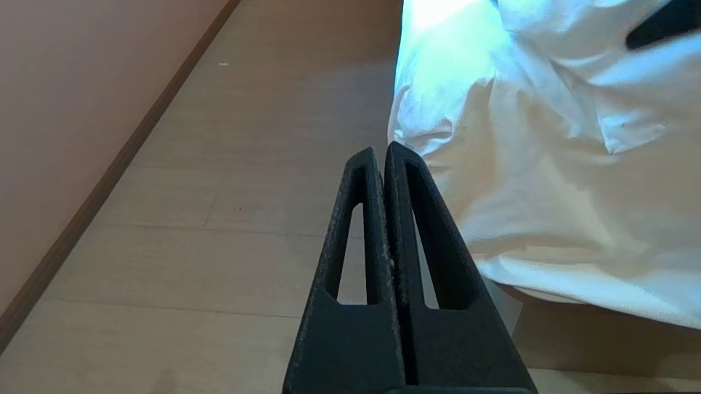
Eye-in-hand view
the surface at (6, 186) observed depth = 78.0 centimetres.
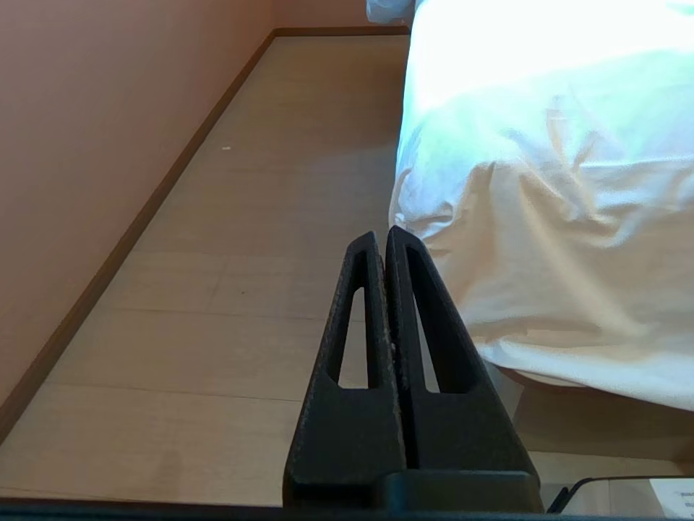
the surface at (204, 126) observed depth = 151.0 centimetres.
